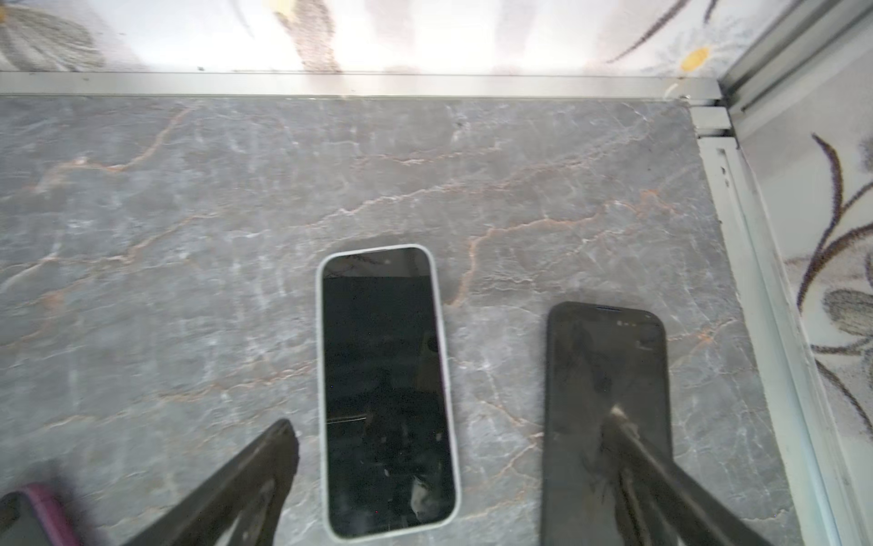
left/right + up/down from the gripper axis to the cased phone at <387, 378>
It's 0.034 m to the left and 0.052 m down.
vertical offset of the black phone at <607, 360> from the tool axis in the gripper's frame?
The up/down move of the end effector in its own frame that lines it up with the black phone at <607, 360> is 0.049 m down.
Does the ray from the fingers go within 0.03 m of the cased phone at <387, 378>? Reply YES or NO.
NO
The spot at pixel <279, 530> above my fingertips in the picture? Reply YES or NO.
NO.
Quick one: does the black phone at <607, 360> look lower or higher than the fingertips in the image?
In the image, the black phone at <607, 360> appears higher than the fingertips.
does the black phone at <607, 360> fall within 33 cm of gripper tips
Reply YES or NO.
YES
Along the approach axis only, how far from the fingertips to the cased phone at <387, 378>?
That'd be 0.073 m.
